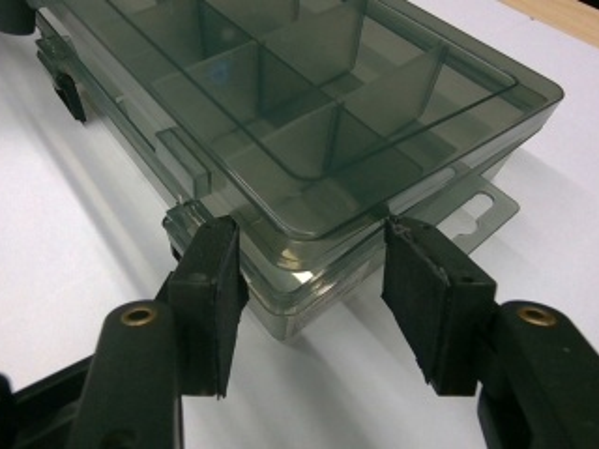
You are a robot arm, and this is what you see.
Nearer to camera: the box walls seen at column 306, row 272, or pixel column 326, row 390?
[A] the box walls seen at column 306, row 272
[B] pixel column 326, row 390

[A] the box walls seen at column 306, row 272

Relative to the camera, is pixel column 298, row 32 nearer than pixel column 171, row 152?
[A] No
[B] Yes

[A] No

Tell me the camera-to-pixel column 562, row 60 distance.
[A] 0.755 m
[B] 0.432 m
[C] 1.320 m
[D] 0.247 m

[D] 0.247 m

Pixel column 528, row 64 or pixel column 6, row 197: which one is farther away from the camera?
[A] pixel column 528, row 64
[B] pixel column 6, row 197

[A] pixel column 528, row 64

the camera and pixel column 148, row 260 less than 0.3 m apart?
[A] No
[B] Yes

[B] Yes

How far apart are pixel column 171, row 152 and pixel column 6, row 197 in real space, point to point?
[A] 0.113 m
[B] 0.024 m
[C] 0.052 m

[A] 0.113 m

